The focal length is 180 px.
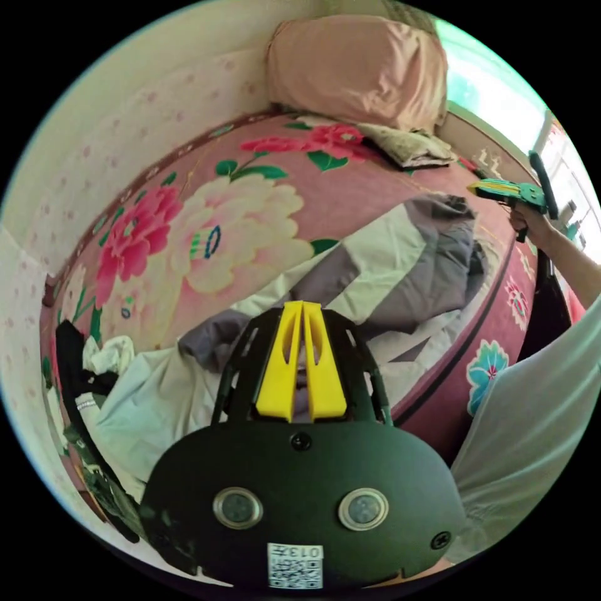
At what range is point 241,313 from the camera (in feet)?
0.946

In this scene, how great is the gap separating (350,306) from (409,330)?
107mm

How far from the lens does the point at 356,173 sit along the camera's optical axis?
1.661 feet

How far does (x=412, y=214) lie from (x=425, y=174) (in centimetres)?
44.7

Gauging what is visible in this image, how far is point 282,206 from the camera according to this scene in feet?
1.509

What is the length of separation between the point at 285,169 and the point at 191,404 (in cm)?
75.4

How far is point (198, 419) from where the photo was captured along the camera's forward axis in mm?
236

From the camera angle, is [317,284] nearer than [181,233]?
Yes

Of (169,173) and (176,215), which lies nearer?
(176,215)

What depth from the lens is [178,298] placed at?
1.262 ft

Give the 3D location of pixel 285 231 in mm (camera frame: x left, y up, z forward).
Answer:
(47, 185, 423)

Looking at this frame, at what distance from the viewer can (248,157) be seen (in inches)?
23.84

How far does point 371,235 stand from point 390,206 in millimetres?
237

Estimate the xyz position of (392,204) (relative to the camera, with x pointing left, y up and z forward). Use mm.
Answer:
(-264, 303, 441)

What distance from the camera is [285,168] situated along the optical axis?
1.768ft

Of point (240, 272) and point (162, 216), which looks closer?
point (240, 272)

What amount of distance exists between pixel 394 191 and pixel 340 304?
487 mm

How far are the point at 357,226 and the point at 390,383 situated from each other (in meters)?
0.366

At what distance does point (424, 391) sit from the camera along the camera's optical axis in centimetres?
27.4

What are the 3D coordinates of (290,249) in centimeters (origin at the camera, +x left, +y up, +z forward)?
(3.3, 13.1, 40.2)

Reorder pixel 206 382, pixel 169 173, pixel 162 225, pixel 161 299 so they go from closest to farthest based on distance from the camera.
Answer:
pixel 206 382 < pixel 161 299 < pixel 162 225 < pixel 169 173

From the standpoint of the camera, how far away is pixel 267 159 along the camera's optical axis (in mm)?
578

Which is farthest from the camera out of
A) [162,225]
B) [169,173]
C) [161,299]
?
[169,173]
